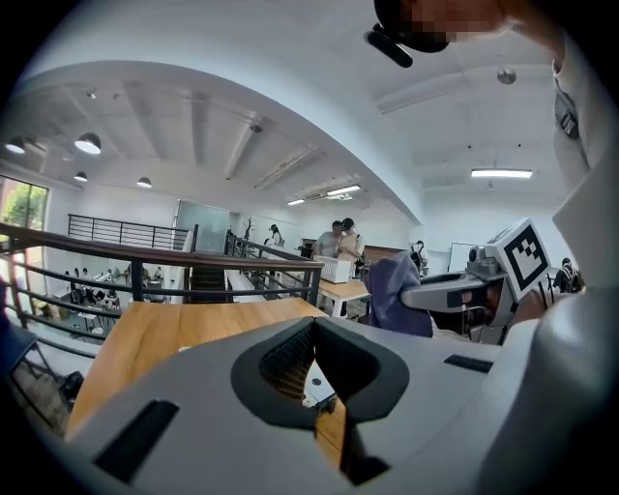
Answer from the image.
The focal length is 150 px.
What's the distance from my viewpoint to the surface at [412, 317]?
Answer:
0.15m.
Which sits further from the lens, the surface at [258, 195] or the surface at [244, 140]?
Answer:
The surface at [258, 195].
Please tell me the depth of the surface at [319, 157] as seen from the camera.
Answer:
3.48m.
Next, the distance between the surface at [182, 182] and the surface at [258, 195].
Answer:
3.13m.
Find the depth of the surface at [360, 296].
Answer:
1.37m.
The surface at [182, 182] or the surface at [375, 167], which one's closer?
Answer:
The surface at [375, 167].
